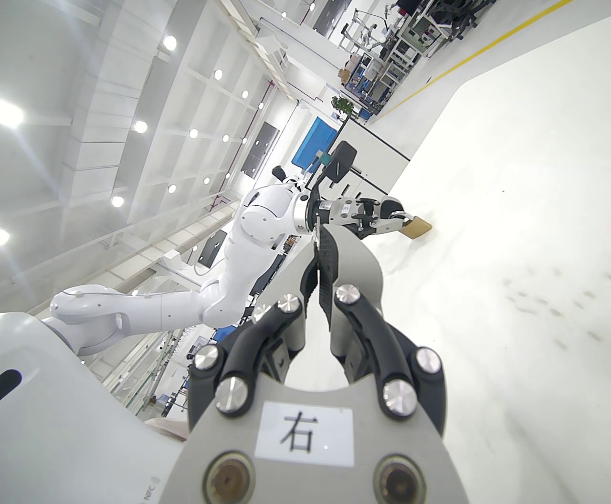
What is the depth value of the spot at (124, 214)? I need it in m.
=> Around 3.909 metres.
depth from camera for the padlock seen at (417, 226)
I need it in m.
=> Around 0.365 metres.
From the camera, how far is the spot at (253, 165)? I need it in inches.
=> Around 242.0 inches.
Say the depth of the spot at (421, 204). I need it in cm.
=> Around 41.8 centimetres.
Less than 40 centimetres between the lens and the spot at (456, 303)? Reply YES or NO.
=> YES.
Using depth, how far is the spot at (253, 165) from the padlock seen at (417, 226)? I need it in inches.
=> Around 250.0 inches.
